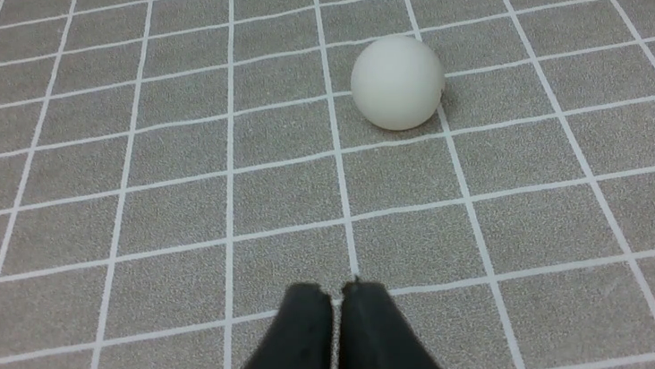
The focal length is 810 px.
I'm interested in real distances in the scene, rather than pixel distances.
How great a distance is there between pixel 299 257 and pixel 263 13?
0.576 ft

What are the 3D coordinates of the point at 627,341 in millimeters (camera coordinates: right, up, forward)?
(97, -51, 267)

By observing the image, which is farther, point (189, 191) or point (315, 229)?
point (189, 191)

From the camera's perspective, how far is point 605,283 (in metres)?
0.283

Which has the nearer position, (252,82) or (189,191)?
(189,191)

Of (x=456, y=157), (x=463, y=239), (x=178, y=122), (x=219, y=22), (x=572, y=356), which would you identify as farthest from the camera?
(x=219, y=22)

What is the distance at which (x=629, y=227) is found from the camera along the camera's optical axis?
0.981 feet

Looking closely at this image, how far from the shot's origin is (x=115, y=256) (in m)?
0.326

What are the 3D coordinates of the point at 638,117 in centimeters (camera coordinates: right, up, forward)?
(12.9, 2.8, 33.8)

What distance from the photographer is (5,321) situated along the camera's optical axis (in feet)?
1.019

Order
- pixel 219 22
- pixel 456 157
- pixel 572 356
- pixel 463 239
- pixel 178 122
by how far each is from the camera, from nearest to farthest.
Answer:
pixel 572 356 → pixel 463 239 → pixel 456 157 → pixel 178 122 → pixel 219 22

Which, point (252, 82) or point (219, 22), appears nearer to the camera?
point (252, 82)

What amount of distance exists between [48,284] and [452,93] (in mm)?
190

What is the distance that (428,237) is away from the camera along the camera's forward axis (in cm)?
30.9

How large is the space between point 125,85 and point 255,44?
7.0 cm

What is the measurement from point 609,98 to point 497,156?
59 millimetres

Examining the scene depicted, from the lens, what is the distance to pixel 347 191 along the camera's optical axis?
33.3 centimetres

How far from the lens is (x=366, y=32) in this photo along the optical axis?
40.9 cm

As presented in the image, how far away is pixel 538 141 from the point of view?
1.104ft

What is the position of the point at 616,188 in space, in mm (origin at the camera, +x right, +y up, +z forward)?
(111, -1, 312)

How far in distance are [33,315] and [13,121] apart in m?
0.130

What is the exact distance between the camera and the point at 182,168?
0.358 m

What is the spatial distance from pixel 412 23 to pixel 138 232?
176mm
